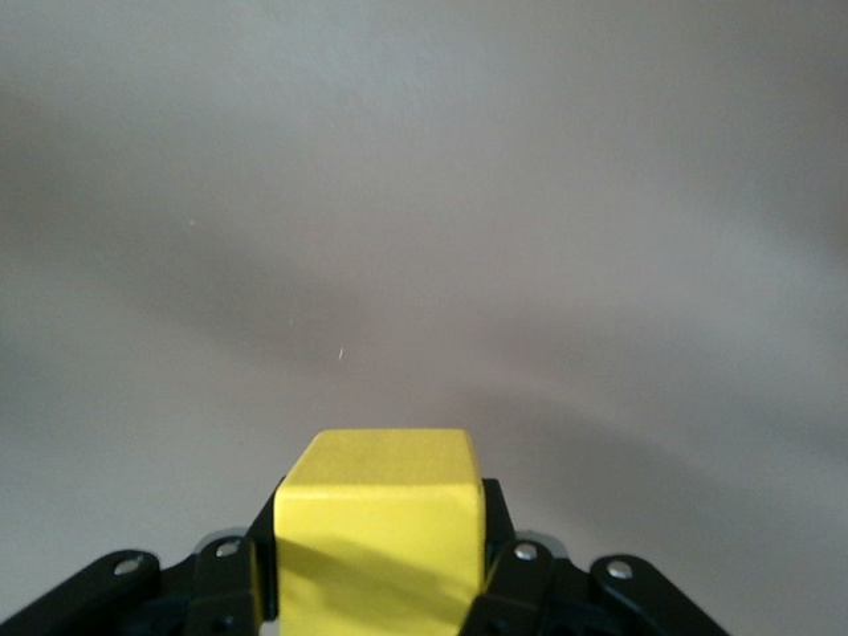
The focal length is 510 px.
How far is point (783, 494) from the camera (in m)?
0.32
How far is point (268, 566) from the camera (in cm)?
12.6
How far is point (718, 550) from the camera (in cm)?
33.4
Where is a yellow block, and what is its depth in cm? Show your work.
Location: (380, 509)
Opposite edges: (276, 532), (484, 532)
Apparent size = 484 - 276 = 208 px
Real size ≈ 5.0 cm
Depth = focal length · real size / apparent size = 510 · 5.0 / 208 = 12.3 cm
